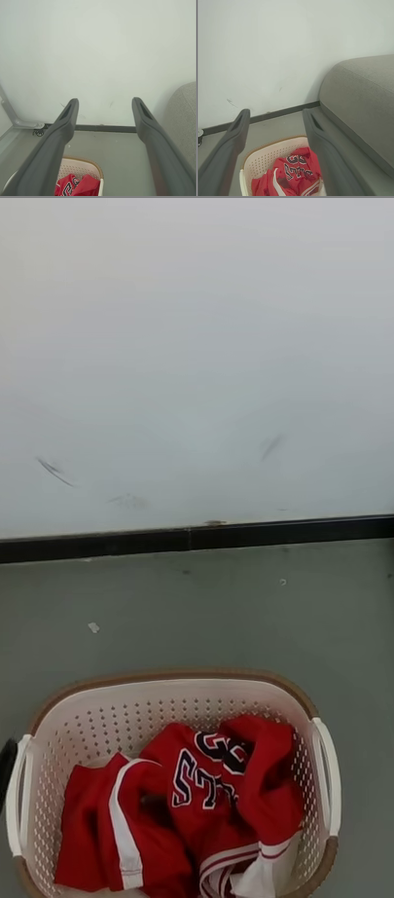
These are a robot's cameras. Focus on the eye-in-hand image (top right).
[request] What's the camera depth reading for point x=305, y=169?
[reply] The camera is 441mm from point x=305, y=169.
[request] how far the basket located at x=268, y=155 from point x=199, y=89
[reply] My estimate is 363mm.
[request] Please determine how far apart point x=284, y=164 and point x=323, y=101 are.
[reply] 405mm
